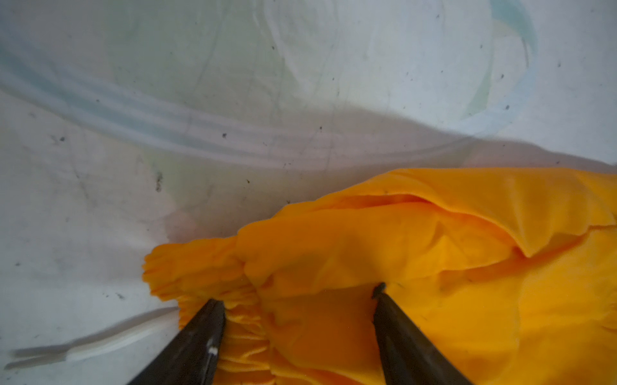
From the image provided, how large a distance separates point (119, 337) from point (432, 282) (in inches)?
5.80

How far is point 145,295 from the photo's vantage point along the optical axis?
0.332 ft

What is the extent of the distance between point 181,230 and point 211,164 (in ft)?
0.10

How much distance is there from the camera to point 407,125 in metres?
0.12

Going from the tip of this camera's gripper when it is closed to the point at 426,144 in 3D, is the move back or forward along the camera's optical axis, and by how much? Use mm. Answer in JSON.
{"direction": "forward", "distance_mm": 35}

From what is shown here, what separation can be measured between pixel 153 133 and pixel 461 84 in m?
0.17

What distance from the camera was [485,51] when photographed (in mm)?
129

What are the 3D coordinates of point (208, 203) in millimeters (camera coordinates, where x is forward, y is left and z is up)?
(101, 43, -8)

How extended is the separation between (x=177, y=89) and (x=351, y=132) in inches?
3.25

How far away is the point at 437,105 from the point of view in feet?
0.41

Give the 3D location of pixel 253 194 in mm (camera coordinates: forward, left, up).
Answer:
(107, 23, -4)

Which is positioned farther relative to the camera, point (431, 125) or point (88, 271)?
point (431, 125)

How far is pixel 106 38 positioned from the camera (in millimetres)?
82

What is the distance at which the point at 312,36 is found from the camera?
0.10 meters

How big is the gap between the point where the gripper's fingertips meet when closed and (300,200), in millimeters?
48

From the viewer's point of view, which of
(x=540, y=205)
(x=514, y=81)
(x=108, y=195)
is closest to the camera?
(x=108, y=195)

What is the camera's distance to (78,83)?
3.21 inches

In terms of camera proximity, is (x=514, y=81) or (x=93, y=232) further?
(x=514, y=81)

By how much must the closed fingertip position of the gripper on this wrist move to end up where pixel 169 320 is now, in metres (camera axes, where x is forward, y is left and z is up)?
(0.012, 0.063, -0.011)

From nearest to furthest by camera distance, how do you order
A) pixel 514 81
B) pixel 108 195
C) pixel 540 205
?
pixel 108 195 → pixel 540 205 → pixel 514 81

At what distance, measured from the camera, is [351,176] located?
119 mm

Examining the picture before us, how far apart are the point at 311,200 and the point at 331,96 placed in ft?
0.17

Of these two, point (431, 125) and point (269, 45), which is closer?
point (269, 45)

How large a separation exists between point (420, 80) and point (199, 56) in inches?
4.44

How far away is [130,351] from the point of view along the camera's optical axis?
10.4cm

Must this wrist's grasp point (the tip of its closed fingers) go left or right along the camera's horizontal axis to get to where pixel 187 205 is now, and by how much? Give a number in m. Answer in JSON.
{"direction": "left", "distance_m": 0.051}

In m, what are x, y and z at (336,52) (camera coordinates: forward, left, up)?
(0.105, -0.017, 0.060)
